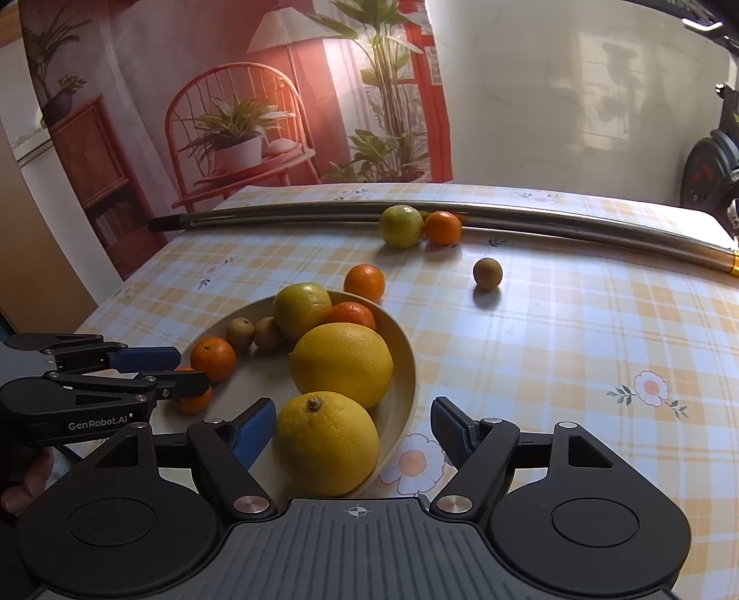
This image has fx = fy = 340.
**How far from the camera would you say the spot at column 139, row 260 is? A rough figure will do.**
I'd estimate 96cm.

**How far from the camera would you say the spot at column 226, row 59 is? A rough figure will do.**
I'd estimate 71cm.

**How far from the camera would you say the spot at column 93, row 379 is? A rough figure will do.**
I'd estimate 15cm.

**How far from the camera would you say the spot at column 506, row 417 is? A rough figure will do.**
I'd estimate 20cm.

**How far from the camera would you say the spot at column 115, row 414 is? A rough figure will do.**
I'd estimate 14cm.

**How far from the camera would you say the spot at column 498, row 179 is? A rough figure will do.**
I'd estimate 129cm.

